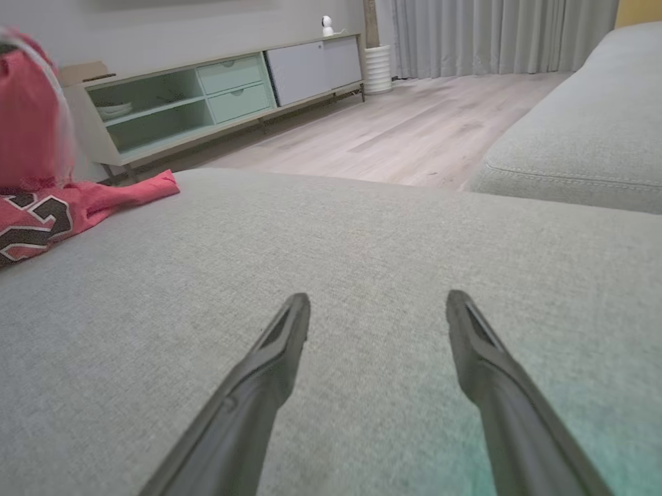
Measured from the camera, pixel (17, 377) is 17.3 centimeters away.
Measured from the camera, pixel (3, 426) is 14.7 centimeters away.
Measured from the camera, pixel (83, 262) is 27.5 centimeters away.
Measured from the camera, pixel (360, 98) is 308.8 centimeters away.
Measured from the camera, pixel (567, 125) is 41.1 centimeters away.
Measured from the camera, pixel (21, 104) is 29.0 centimeters away.
